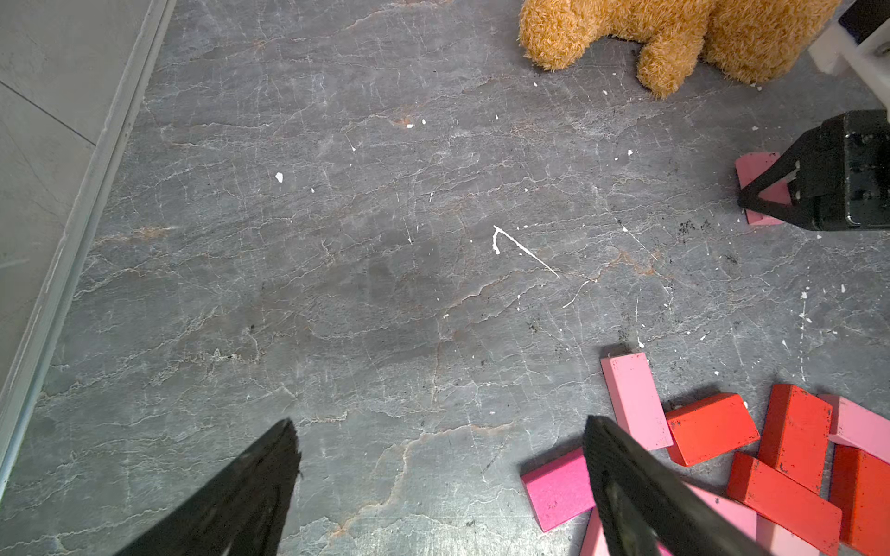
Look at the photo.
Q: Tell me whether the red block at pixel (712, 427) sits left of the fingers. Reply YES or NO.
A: NO
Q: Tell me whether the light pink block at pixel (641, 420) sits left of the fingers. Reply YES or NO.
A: NO
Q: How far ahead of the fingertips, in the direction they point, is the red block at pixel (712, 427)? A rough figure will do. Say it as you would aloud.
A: eight centimetres
